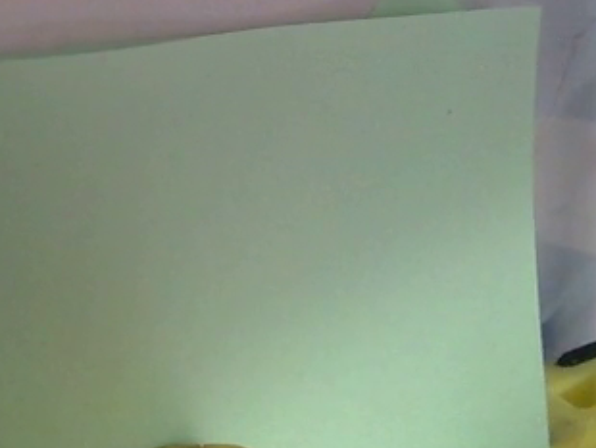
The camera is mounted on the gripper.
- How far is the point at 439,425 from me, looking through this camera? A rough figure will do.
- about 0.13 meters
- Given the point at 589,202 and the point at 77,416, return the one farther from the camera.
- the point at 589,202
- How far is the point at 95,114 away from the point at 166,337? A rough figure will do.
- about 0.03 meters
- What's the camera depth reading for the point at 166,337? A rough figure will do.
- about 0.08 meters
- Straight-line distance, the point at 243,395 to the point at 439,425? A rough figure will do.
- about 0.04 meters
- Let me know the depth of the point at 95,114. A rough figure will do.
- about 0.07 meters
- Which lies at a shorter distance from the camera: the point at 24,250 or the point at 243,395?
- the point at 24,250
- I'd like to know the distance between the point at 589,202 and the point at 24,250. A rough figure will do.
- about 0.16 meters
